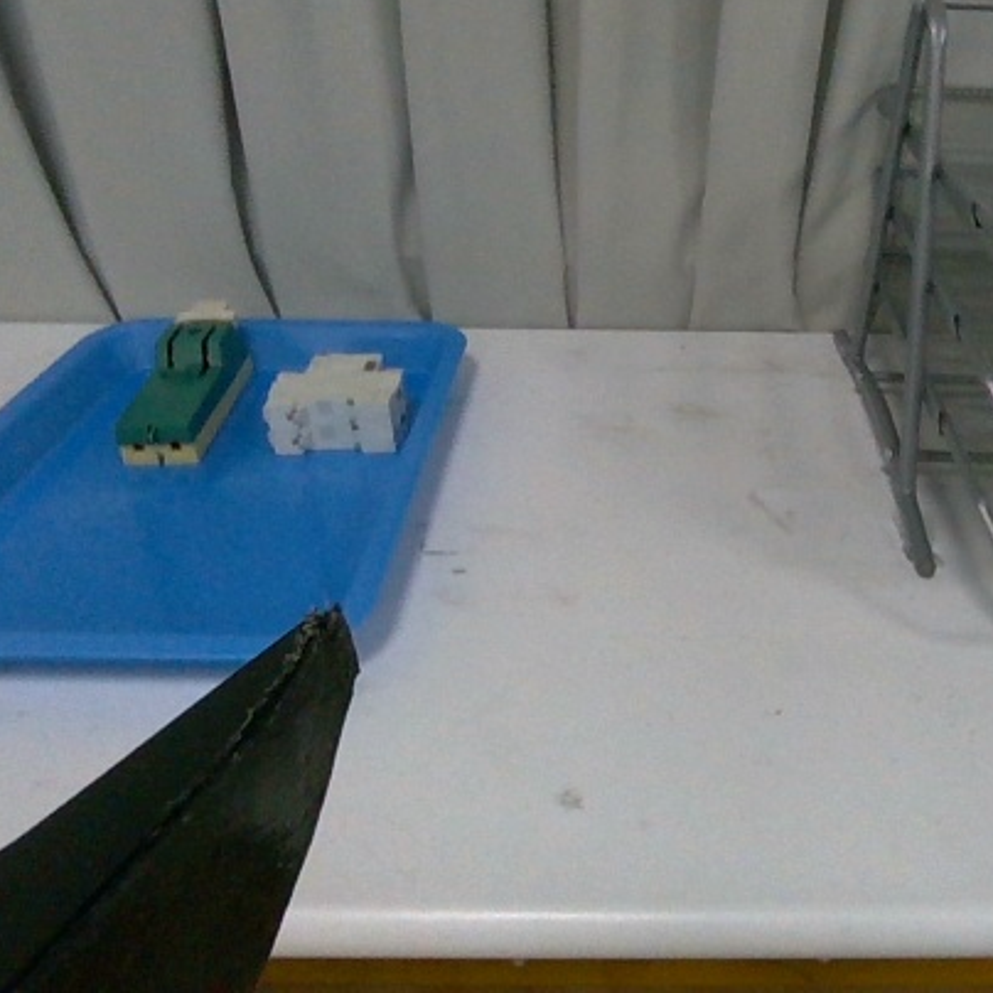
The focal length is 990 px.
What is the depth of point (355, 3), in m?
0.605
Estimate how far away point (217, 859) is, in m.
0.075
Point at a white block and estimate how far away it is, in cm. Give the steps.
Location: (340, 406)
Edges: (263, 406), (406, 403)
Size in pixels = √((406 - 263)² + (406 - 403)²) = 143 px
Physical size ≈ 8.3 cm
Distance = focal length · physical size / size in pixels = 990 · 8.3 / 143 = 57.5 cm
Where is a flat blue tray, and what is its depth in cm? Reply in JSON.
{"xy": [84, 554], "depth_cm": 51.8}
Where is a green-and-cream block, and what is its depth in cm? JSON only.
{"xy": [188, 401], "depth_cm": 59.3}
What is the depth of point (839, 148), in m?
0.660
